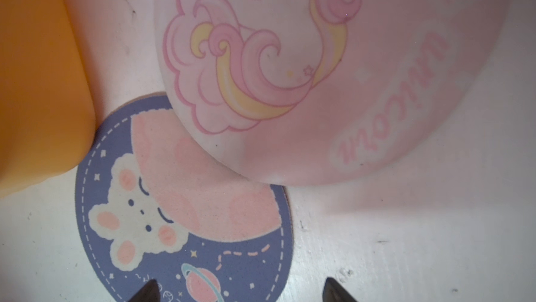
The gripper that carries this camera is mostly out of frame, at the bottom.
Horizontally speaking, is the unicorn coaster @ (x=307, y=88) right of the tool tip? yes
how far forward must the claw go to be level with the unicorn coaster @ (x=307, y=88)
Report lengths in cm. 6.1 cm
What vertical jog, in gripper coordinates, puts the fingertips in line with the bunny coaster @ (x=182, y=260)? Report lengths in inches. down 1.5 in
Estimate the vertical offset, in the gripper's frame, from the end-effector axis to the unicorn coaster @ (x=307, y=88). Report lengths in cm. up 7.7 cm
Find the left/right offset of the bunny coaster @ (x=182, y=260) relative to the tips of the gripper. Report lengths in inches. left 1.9 in
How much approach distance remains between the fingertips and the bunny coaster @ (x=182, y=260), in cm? 4.9 cm
